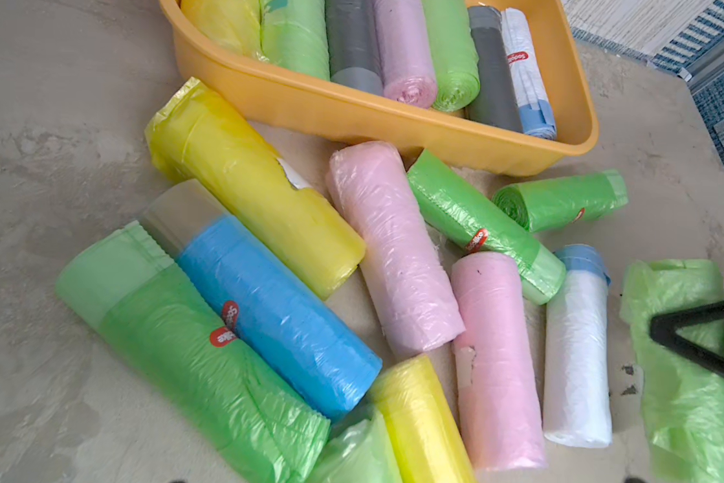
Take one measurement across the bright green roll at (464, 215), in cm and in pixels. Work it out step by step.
Real size: about 14.3 cm
Opposite edges: (408, 171), (558, 289)
Size in the image = sqrt((558 - 408)^2 + (289 - 171)^2) = 191 px
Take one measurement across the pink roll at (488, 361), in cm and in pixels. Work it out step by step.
Real size: about 4.8 cm
Opposite edges: (456, 365), (531, 357)
Size in the image = sqrt((531 - 456)^2 + (365 - 357)^2) = 75 px
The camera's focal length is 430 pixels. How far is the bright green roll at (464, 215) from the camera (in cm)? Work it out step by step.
Distance from the camera = focal length * real size / size in the image = 430 * 14.3 / 191 = 32.2 cm
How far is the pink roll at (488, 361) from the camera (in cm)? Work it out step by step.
Distance from the camera = focal length * real size / size in the image = 430 * 4.8 / 75 = 27.5 cm
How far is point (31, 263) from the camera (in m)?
0.223
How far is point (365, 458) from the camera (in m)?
0.211
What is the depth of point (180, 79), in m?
0.301
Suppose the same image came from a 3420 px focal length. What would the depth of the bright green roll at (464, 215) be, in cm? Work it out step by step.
Distance from the camera = focal length * real size / size in the image = 3420 * 14.3 / 191 = 256.1 cm
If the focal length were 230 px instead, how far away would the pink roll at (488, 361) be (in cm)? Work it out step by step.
Distance from the camera = focal length * real size / size in the image = 230 * 4.8 / 75 = 14.7 cm
